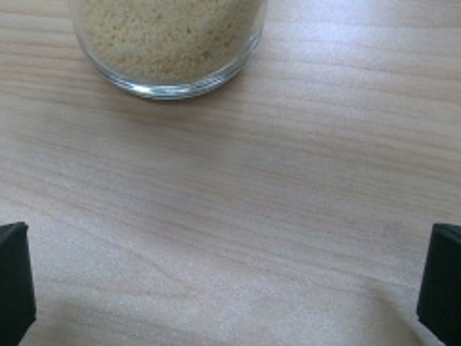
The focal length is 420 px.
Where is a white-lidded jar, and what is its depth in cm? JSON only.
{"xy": [167, 33], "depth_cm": 11.0}
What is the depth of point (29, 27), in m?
0.154
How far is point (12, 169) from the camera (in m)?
0.124
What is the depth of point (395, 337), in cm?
9.9
